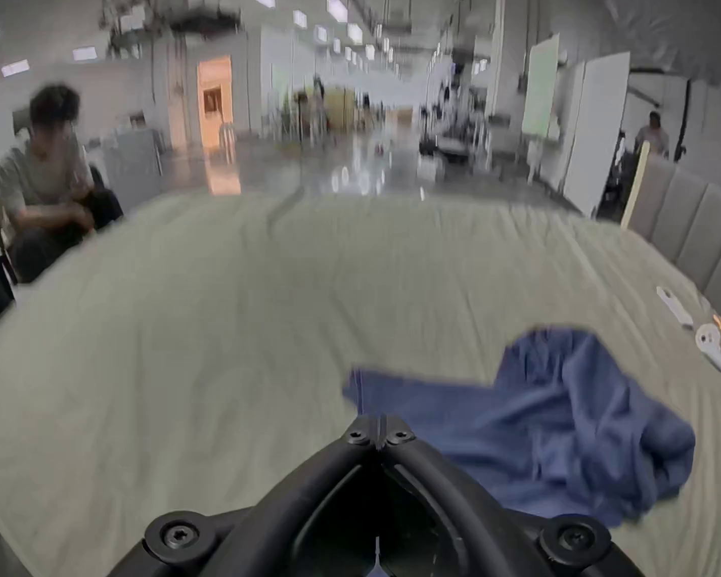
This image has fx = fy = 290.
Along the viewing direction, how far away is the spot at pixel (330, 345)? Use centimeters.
37.0 cm from the camera.
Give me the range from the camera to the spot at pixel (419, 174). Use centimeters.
About 310.5 cm from the camera.
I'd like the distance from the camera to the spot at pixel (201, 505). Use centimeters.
I'd say 19.2 cm.
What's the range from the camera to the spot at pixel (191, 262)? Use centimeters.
Somewhere near 54.3 cm.
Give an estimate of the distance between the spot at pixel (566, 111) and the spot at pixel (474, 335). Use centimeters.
~388.6 cm
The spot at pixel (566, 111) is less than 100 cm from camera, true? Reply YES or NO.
NO
